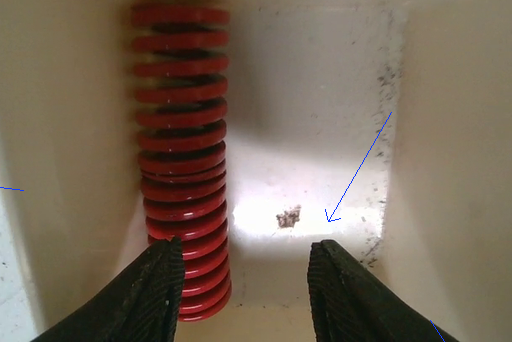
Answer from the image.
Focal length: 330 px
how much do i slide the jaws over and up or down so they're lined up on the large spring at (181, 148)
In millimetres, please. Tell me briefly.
Adjust 22 mm to the left and 25 mm up.
